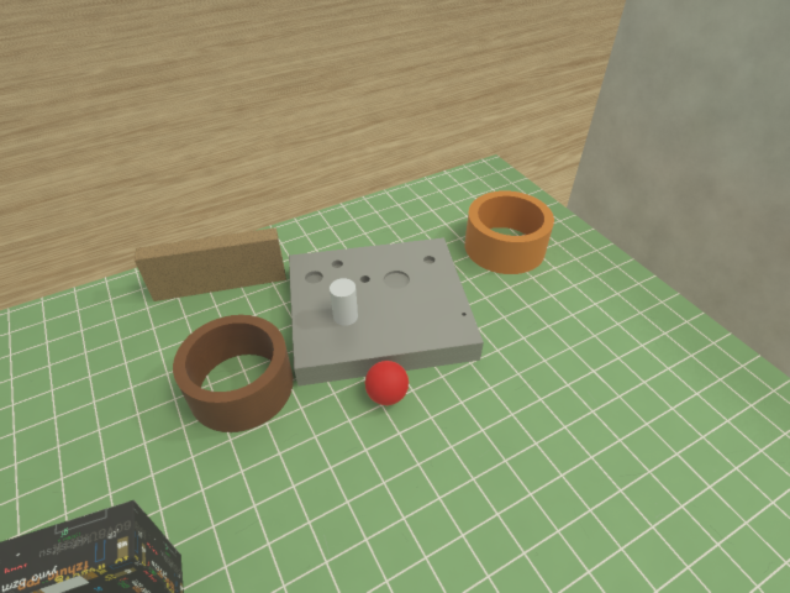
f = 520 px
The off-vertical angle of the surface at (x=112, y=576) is 0°.
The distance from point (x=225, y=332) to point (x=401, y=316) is 17 centimetres.
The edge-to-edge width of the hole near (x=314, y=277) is 2 centimetres.
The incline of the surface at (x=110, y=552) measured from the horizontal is 0°.
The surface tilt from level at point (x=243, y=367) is 0°.
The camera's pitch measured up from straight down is 44°.
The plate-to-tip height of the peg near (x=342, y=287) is 4 centimetres.
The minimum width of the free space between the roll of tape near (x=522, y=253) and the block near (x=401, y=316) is 3 centimetres.
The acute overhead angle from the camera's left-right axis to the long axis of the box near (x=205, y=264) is 14°.
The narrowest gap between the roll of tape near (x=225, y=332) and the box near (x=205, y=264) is 9 centimetres.
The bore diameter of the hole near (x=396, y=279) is 3 centimetres.
